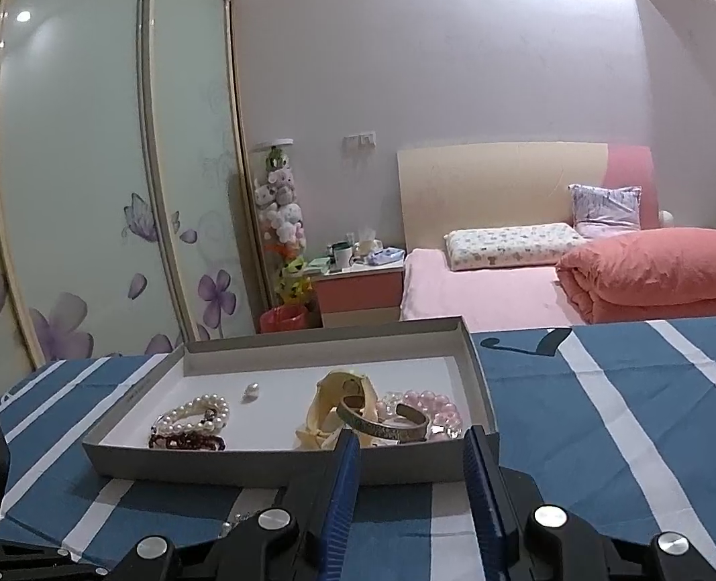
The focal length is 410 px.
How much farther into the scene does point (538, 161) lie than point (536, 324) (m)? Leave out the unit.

0.8

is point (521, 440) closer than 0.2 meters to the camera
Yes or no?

No.

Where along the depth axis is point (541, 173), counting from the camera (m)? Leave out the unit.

2.0

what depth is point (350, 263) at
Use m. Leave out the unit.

2.1

